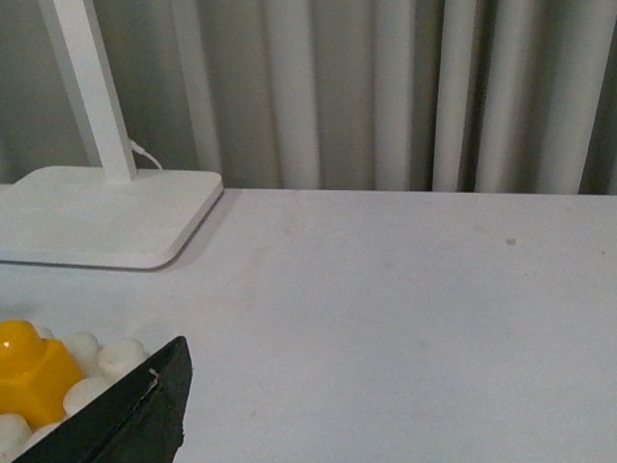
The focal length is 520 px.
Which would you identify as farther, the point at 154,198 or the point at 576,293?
the point at 154,198

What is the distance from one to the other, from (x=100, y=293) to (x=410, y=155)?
12.97 inches

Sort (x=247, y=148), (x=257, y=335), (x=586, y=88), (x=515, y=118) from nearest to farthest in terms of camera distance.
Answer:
(x=257, y=335) → (x=586, y=88) → (x=515, y=118) → (x=247, y=148)

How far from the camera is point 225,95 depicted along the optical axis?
565mm

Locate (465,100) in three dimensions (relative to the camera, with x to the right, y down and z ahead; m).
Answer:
(0.153, -0.129, 0.500)

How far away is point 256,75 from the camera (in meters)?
0.554

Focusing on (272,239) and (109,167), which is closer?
(272,239)

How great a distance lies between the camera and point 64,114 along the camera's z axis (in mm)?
608

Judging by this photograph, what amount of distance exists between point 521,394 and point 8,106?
2.004 feet

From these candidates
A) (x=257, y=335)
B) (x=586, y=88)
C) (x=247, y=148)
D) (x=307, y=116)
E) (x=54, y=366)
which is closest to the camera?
(x=54, y=366)

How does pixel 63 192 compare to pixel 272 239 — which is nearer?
pixel 272 239

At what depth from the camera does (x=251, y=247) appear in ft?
1.495

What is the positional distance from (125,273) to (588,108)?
436 mm

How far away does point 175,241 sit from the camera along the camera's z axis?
435mm

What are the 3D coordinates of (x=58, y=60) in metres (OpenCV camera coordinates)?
(-0.262, -0.180, 0.570)

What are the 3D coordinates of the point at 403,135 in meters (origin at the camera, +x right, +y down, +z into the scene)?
(0.098, -0.099, 0.534)

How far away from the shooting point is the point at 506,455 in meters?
0.259

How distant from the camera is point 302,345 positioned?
34.4cm

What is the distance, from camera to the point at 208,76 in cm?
54.4

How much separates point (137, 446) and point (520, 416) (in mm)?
255

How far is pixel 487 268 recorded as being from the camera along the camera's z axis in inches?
15.87

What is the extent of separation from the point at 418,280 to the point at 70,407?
0.804 feet

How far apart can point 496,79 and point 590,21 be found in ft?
0.295
